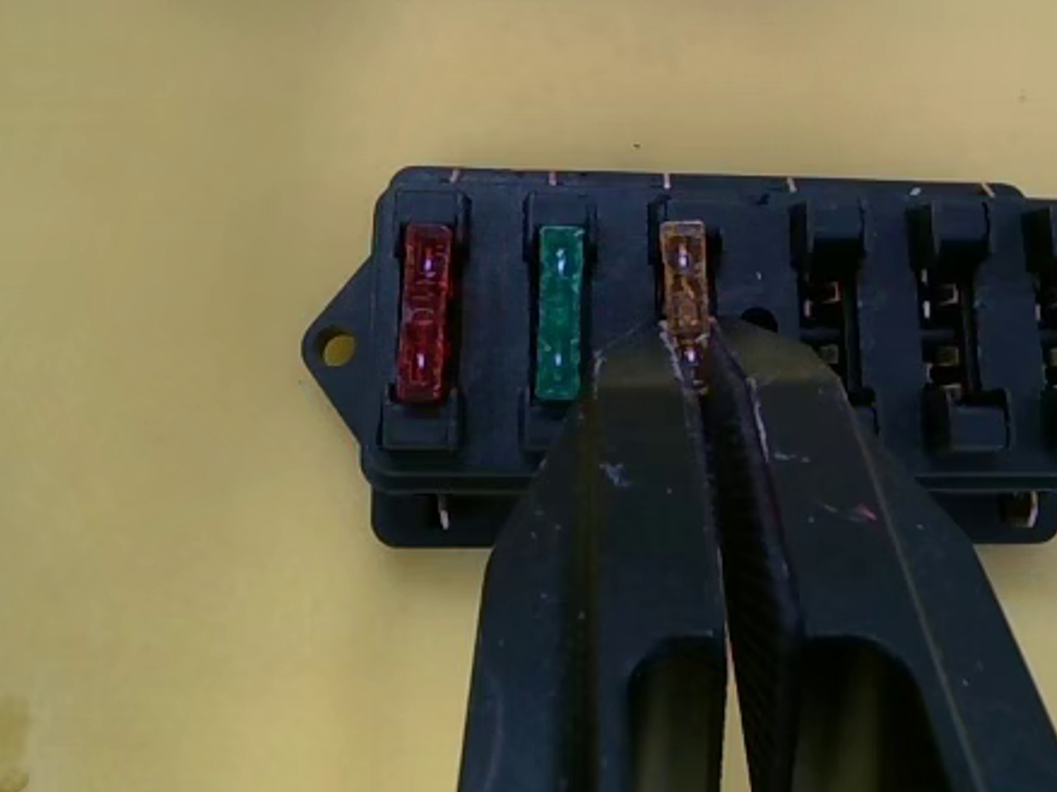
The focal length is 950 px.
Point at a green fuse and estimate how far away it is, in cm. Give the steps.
Pixel: (562, 311)
Edge pixels: (556, 401), (562, 228)
Size in the image = √((562 - 556)² + (401 - 228)²) = 173 px
Physical size ≈ 2.1 cm
Distance = focal length · physical size / size in the image = 950 · 2.1 / 173 = 11.5 cm
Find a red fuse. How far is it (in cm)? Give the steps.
Pixel: (424, 311)
Edge pixels: (420, 402), (433, 224)
Size in the image = √((433 - 420)² + (402 - 224)²) = 178 px
Physical size ≈ 2.1 cm
Distance = focal length · physical size / size in the image = 950 · 2.1 / 178 = 11.2 cm
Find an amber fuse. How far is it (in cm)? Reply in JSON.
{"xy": [682, 273], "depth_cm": 11.3}
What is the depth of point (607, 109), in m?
0.15
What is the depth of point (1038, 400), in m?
0.12
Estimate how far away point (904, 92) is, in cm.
15.8
